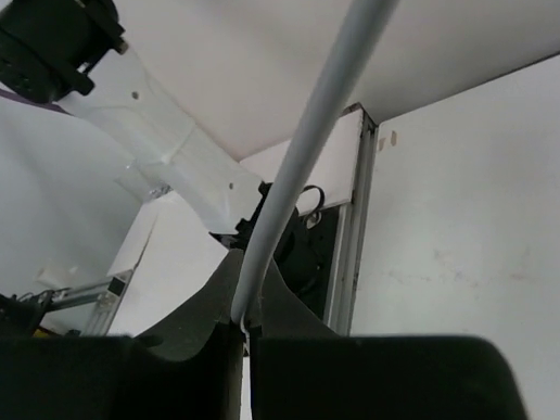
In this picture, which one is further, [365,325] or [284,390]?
[365,325]

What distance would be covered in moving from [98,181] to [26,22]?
2.583 ft

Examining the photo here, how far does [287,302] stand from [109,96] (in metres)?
0.295

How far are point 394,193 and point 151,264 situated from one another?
19.68 inches

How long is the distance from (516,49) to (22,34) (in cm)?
58.4

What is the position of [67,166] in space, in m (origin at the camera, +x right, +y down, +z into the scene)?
(-0.500, -0.102, 0.989)

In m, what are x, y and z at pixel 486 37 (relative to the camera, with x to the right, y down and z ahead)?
(0.277, -0.231, 0.573)

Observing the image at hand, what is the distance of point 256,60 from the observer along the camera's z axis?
2.168ft

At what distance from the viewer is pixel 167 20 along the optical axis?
624mm

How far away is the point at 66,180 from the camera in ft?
3.363

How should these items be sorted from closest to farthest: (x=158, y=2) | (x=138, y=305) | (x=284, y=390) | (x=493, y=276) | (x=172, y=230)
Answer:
(x=284, y=390) → (x=493, y=276) → (x=158, y=2) → (x=138, y=305) → (x=172, y=230)

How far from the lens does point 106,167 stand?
0.986 m

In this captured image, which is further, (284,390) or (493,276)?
(493,276)

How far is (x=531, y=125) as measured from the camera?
0.461m

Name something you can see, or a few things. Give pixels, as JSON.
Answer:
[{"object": "cord", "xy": [335, 89]}]

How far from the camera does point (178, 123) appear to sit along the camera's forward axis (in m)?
0.377

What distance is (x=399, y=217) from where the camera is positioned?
499mm

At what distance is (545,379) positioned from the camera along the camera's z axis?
31.6 cm
